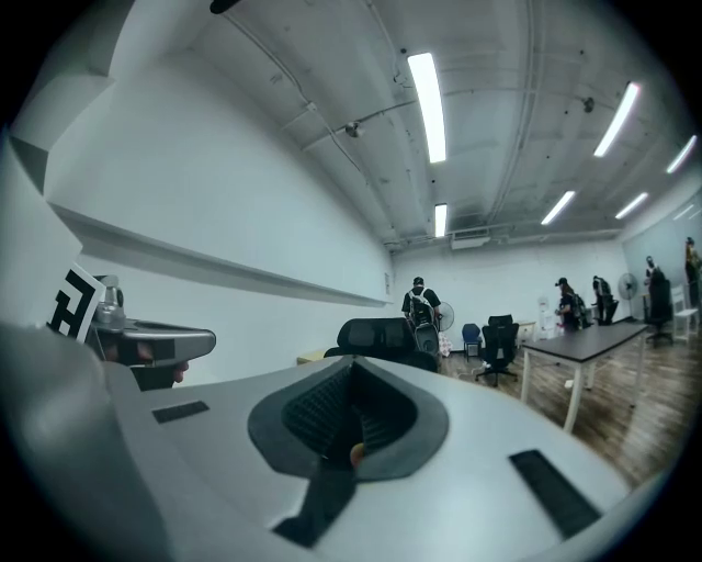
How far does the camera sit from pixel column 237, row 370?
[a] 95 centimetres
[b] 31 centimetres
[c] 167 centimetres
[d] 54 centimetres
a
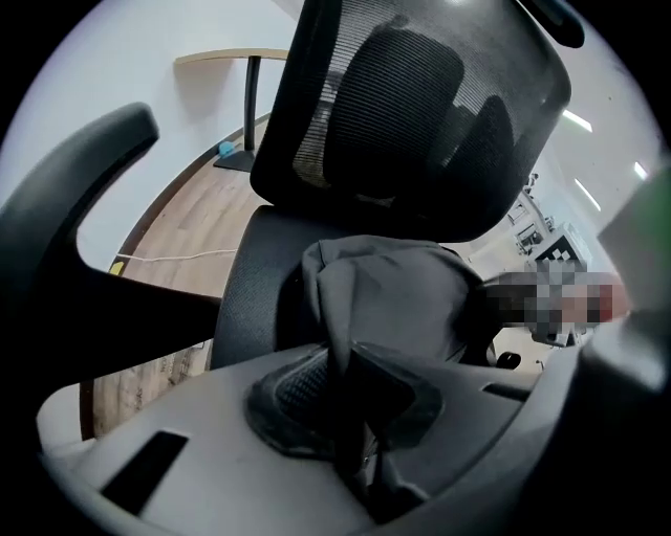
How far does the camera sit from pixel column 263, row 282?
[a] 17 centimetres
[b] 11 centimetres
a
